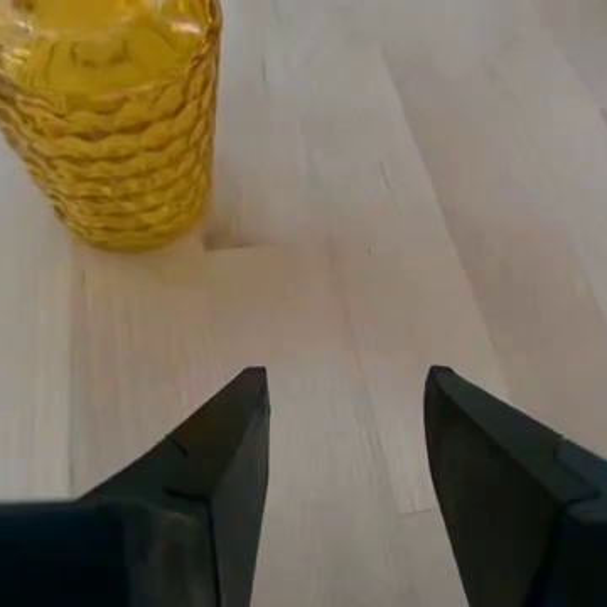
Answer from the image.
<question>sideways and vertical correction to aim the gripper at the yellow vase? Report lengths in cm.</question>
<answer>Move 6.1 centimetres left and 6.2 centimetres up to align with the yellow vase.</answer>
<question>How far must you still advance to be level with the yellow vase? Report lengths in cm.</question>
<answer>Something like 4.5 centimetres.</answer>
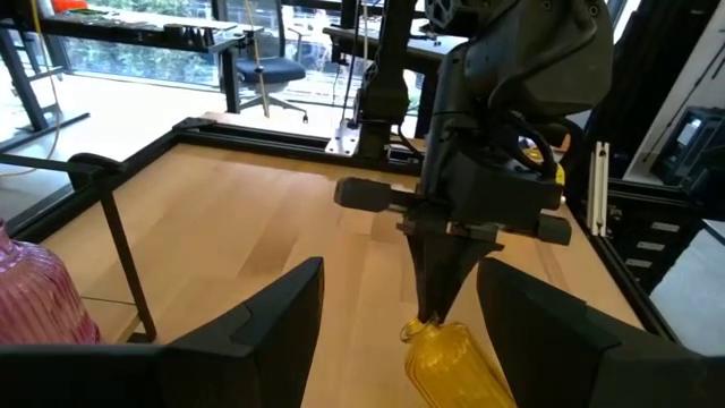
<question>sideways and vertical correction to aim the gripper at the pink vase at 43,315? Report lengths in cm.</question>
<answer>Move 21.2 centimetres left and 8.6 centimetres down to align with the pink vase at 43,315.</answer>
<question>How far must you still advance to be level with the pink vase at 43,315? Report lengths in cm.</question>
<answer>Something like 9.3 centimetres.</answer>
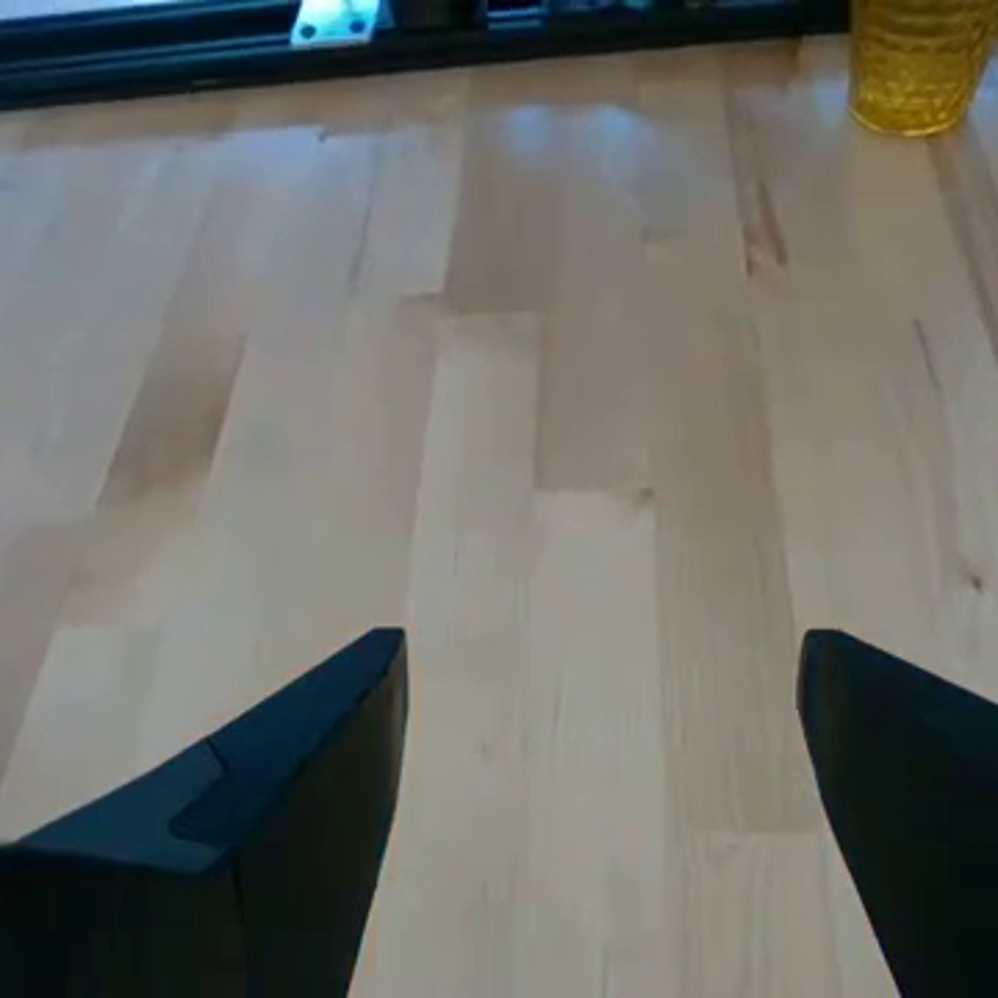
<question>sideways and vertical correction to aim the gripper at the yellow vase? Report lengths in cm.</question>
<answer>Move 17.6 centimetres right and 11.2 centimetres up to align with the yellow vase.</answer>
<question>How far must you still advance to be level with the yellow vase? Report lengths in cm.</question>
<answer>Something like 36.9 centimetres.</answer>
